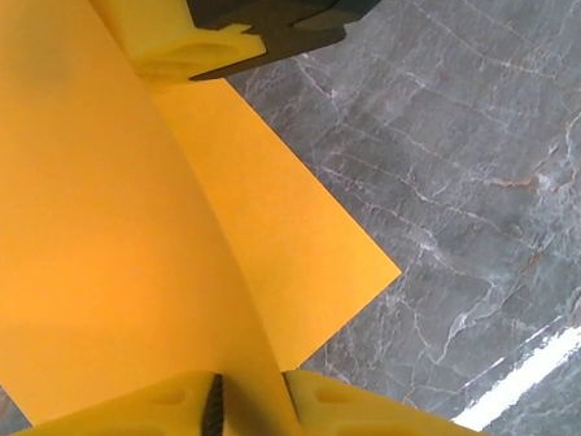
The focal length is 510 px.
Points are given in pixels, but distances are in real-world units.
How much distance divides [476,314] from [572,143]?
0.053 metres

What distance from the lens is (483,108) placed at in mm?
141

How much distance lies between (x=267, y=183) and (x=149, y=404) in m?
0.071

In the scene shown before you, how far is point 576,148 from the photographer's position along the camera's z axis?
142 millimetres

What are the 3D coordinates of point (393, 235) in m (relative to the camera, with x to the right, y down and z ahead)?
(0.026, 0.004, 0.136)

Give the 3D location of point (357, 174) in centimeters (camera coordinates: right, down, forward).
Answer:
(1.7, -1.2, 13.7)

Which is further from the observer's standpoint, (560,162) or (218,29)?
(560,162)

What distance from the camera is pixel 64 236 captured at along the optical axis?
0.413ft

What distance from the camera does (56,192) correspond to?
0.413ft

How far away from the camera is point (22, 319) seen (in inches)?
4.90

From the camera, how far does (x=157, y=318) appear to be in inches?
4.96

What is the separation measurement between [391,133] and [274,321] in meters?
0.058

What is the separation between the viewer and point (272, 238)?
13.3 cm

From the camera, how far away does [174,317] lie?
0.126 meters

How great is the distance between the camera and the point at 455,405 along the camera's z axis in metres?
0.132

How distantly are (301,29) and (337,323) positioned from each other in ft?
0.266

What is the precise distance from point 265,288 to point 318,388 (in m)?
0.051

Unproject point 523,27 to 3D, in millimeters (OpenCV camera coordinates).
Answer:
(64, -52, 144)

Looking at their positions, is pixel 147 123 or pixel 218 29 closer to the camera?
pixel 218 29

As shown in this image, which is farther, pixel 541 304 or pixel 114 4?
pixel 541 304

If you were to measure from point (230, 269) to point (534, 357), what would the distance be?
8.0 centimetres
